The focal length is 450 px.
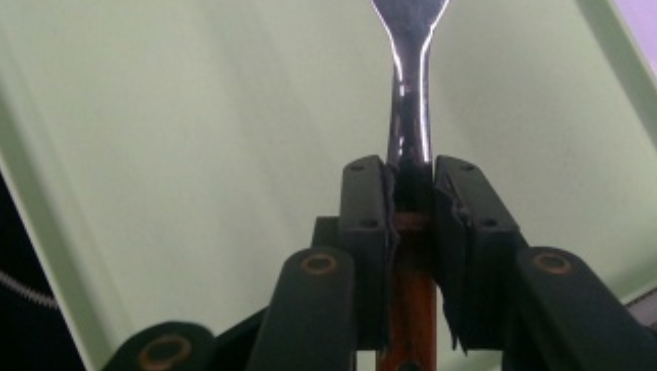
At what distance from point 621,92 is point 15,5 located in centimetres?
28.2

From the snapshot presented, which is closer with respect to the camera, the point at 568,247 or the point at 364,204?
the point at 364,204

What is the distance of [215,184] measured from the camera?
0.655 ft

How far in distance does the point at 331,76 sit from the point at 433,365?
14.3 cm

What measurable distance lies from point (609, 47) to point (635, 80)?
0.020 m

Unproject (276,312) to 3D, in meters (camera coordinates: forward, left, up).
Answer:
(0.061, 0.007, -0.017)

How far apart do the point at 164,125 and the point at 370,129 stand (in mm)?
91

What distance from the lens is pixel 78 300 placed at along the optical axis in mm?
196

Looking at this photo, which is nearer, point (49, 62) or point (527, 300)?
point (527, 300)

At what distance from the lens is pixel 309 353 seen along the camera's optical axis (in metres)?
0.053

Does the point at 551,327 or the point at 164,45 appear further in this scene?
the point at 164,45

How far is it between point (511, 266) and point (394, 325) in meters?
0.029

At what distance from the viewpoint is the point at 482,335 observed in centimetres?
7.6

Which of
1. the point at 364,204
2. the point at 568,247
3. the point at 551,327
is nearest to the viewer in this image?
the point at 551,327

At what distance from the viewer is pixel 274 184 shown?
199 mm

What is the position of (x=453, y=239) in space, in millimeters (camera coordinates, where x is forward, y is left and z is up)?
(79, -23, -10)

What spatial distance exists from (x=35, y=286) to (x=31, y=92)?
8.5cm

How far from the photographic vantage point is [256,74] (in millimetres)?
202

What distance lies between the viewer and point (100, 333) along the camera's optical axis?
200mm

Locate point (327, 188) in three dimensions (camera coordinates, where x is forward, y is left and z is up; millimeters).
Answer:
(198, 0, -1)

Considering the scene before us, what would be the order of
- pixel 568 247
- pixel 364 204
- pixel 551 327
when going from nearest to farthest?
1. pixel 551 327
2. pixel 364 204
3. pixel 568 247

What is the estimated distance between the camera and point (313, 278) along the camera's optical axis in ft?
0.223

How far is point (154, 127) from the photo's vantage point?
7.95 inches
